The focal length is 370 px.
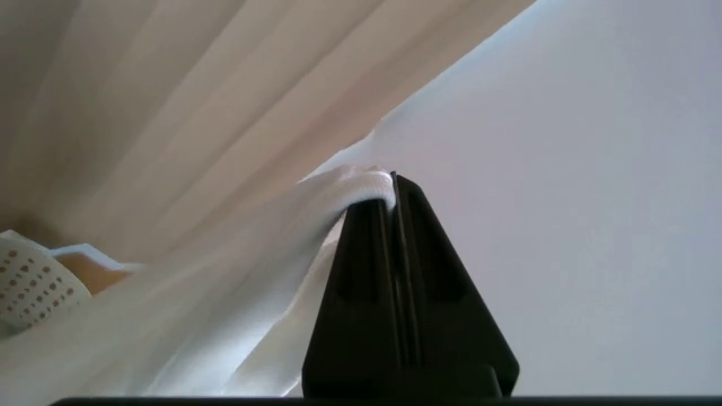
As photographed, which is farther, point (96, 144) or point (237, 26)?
point (96, 144)

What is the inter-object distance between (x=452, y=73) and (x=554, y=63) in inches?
8.37

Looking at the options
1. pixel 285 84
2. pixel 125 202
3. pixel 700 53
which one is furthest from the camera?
pixel 125 202

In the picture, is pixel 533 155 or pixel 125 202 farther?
pixel 125 202

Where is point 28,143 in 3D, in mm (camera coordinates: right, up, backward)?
(-679, 119, -741)

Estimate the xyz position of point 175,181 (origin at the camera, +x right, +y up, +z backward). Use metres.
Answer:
(-0.478, 0.053, -0.949)

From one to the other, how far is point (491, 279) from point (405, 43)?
0.513 metres

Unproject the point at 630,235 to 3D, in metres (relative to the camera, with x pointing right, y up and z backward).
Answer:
(0.427, -0.053, -0.568)

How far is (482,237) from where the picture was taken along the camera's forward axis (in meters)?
0.700

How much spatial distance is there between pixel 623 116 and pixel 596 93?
0.219 feet

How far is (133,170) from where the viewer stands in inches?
34.78

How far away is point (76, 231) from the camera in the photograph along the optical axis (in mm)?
1042

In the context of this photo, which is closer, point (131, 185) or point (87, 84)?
point (87, 84)

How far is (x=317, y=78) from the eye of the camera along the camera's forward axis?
792 mm

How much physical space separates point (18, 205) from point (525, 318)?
3.882 feet

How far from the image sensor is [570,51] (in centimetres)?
69.8

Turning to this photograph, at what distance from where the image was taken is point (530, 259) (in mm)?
641

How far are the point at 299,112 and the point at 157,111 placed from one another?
30.0 cm

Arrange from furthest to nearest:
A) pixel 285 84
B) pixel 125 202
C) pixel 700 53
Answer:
pixel 125 202, pixel 285 84, pixel 700 53

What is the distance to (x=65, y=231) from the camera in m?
1.030

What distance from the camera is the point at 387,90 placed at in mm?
858

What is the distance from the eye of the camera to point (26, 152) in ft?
2.489

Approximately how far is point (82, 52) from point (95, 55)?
0.017 meters
